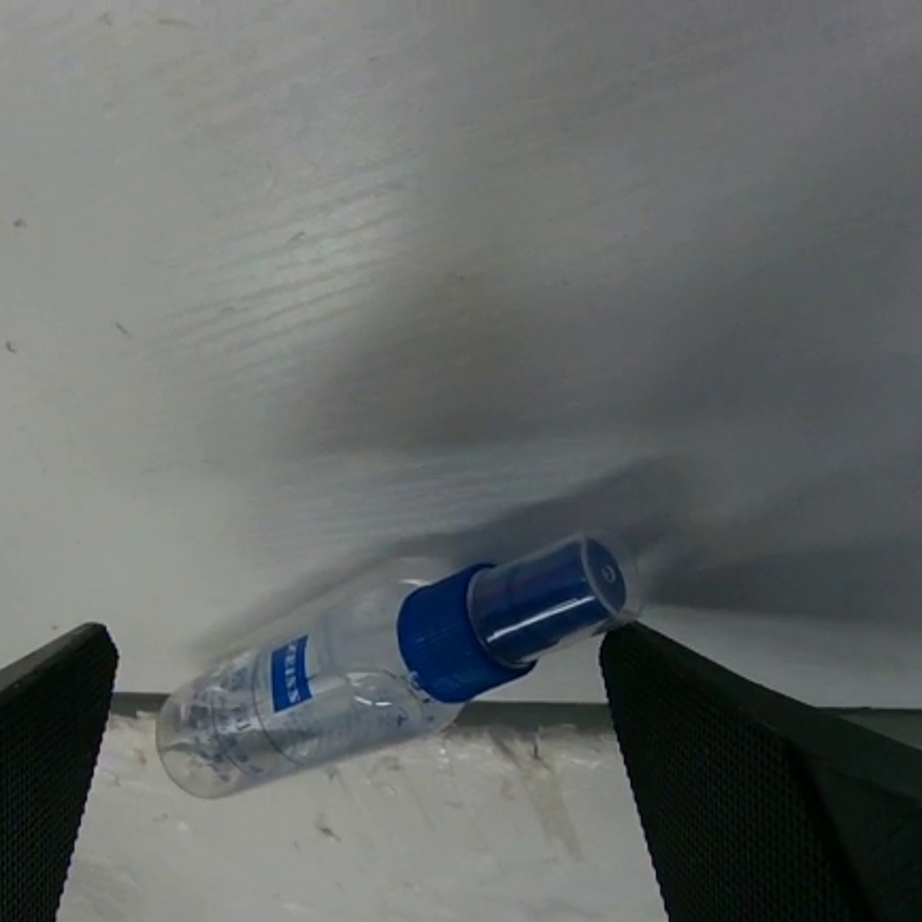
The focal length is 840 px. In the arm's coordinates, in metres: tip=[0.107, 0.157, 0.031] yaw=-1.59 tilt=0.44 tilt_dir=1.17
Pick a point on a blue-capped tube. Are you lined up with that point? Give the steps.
Blue-capped tube: at (371, 671)
Where the gripper would land: (411, 535)
Offset right in the picture ≈ 0.001 m
Offset up in the picture ≈ -0.014 m
Picture right, in the arm's axes = (cos(yaw), sin(yaw)) = (cos(-1.59), sin(-1.59)) = (-0.019, -1.000)
Picture up, in the arm's axes = (-sin(yaw), cos(yaw)) = (1.000, -0.019)
Move = offset right · picture right + offset up · picture up = 0.001 · (-0.019, -1.000) + (-0.014) · (1.000, -0.019) = (-0.014, -0.001) m
Target = tip + move = (0.107, 0.157) + (-0.014, -0.001) = (0.093, 0.156) m
Distance to move = √((-0.014)² + (-0.001)²) = 0.014 m
Lined up (within 0.02 m)? 0.014 < 0.02, so yes
